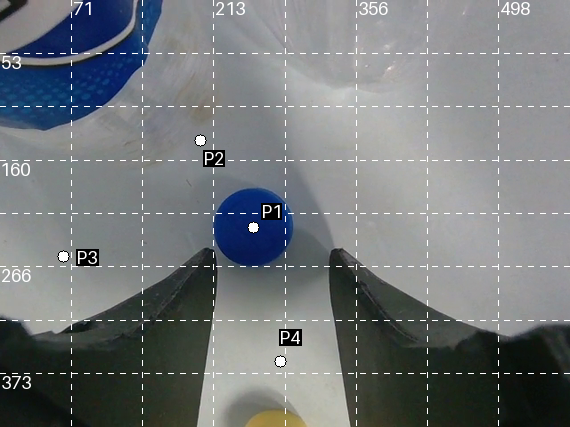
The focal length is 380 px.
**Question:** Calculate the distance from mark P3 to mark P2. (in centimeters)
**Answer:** ~7.6cm

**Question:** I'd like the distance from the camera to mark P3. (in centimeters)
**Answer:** ~15.9cm

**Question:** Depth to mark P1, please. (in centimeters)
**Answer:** ~14.2cm

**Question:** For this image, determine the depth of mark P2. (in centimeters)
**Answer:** ~15.5cm

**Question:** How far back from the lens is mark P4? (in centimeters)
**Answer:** ~15.5cm

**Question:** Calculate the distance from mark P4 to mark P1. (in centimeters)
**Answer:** ~5.7cm

